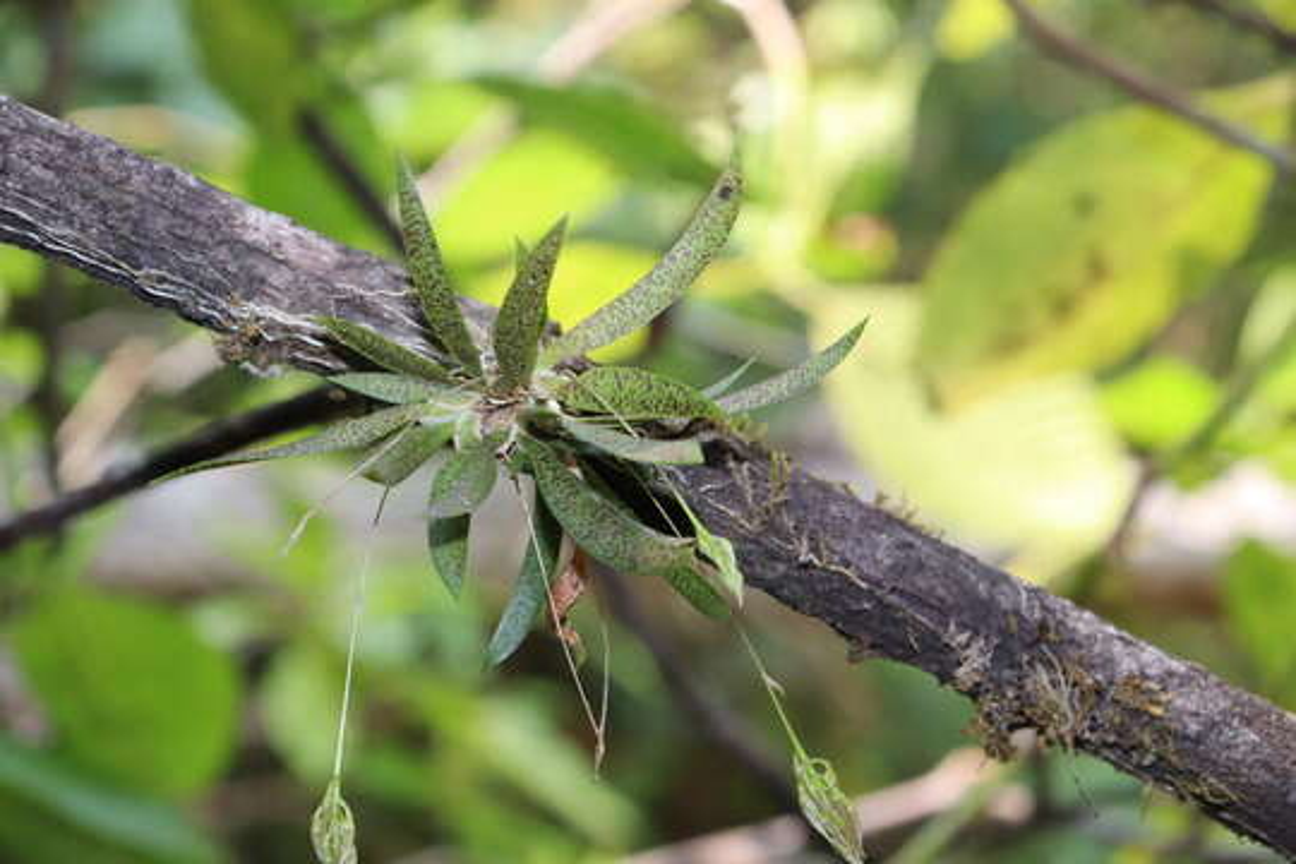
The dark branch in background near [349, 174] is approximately 0.2 inches in width.
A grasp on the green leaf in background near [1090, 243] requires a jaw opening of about 1.6 inches.
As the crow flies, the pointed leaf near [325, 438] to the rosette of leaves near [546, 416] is 1.0 inches.
